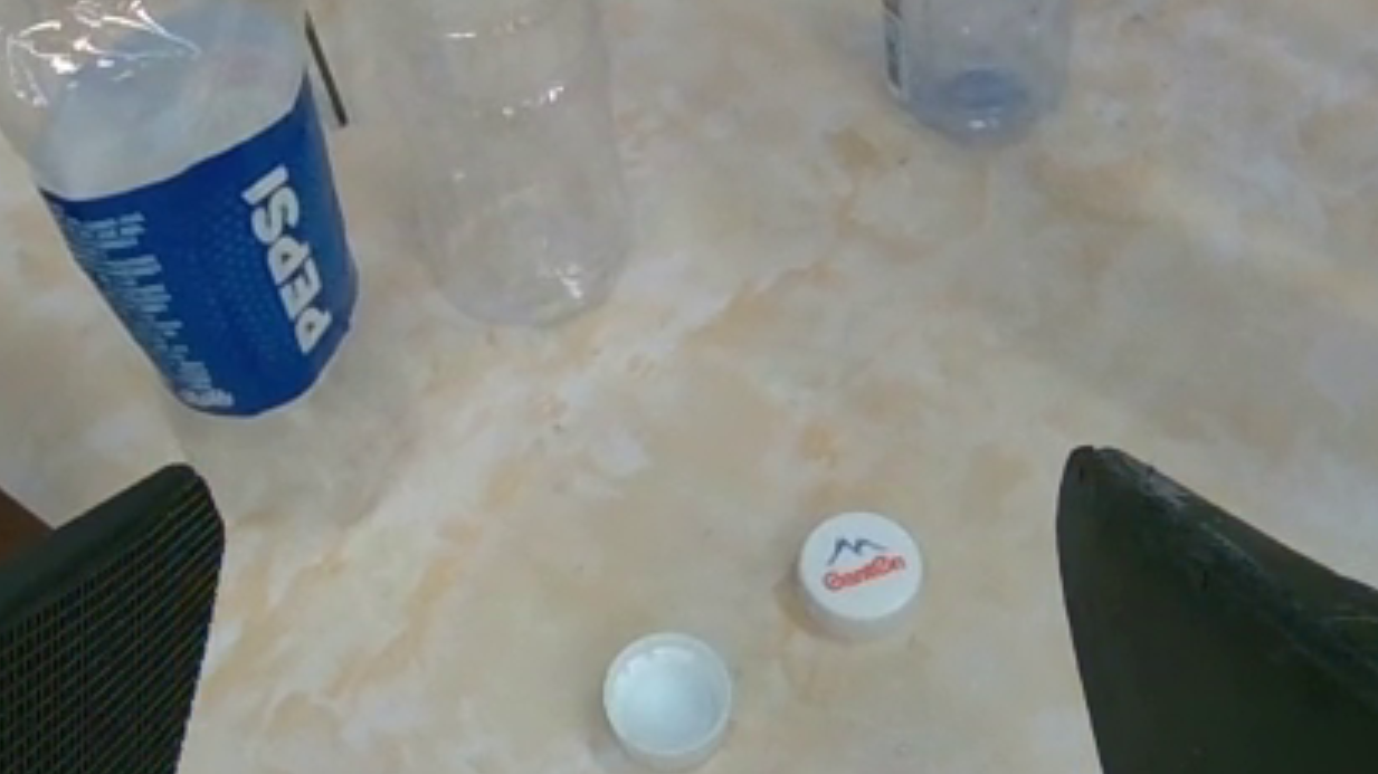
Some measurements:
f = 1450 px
Pulling the logo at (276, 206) toward the side edge of the photo it's closest to: right or left?
Left.

Scanning the picture right to left like Arabic text, which would you reach first, the white cap at (859, 567) or the logo?
The white cap.

If you swept your eyes down from the top edge of the picture, which of the white cap at (859, 567) or the logo would you come to first?
The logo.

Scanning the photo bottom row first and moving up, which gets encountered earlier, the white cap at (859, 567) or the logo?
The white cap.

